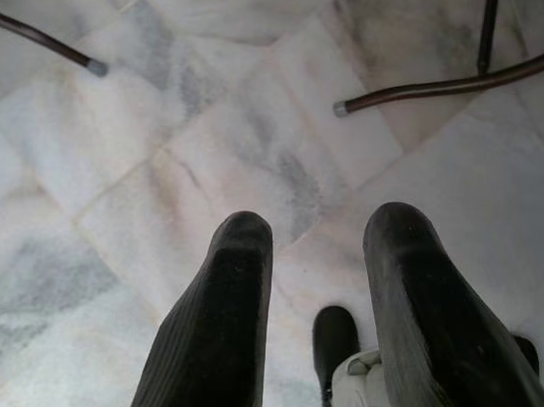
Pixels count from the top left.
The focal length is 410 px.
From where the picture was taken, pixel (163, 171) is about 0.698m away.
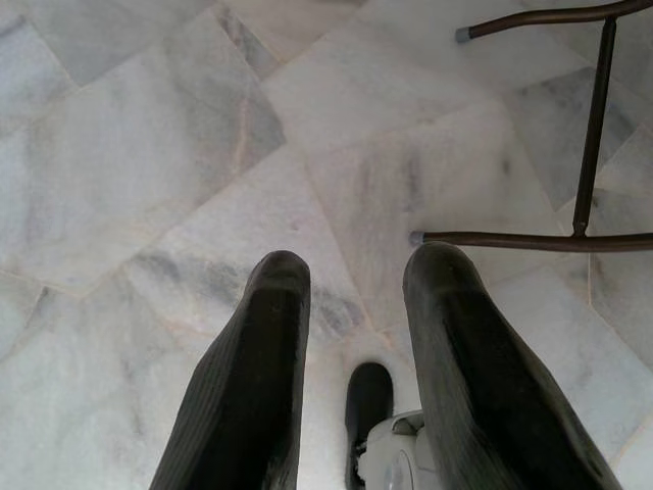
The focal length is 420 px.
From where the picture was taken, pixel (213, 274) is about 0.665m away.
